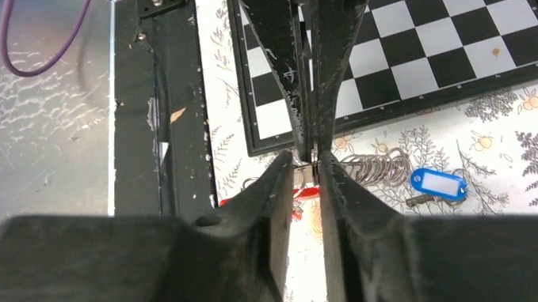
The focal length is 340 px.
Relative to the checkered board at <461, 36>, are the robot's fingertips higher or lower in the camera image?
lower

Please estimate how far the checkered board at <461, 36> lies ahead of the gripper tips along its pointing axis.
19.1 centimetres

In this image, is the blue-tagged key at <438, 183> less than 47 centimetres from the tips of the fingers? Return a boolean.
true

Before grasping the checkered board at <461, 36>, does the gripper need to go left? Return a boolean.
false

